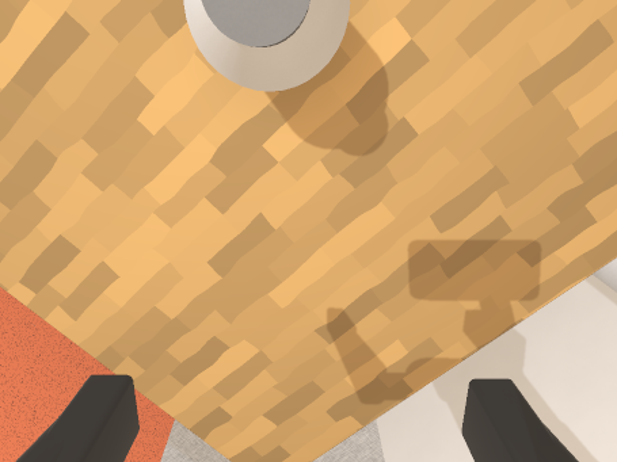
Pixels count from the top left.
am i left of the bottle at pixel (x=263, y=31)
no
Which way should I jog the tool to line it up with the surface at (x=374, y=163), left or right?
I'm going with right.
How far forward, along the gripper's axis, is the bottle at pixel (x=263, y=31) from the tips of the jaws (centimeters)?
Approx. 5.7 centimeters.
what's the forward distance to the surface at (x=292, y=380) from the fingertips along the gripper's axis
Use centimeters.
23.2 centimeters along the approach axis.
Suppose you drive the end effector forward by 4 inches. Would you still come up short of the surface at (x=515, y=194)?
yes
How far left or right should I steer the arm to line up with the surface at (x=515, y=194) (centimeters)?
It's 14.2 centimeters to the right.
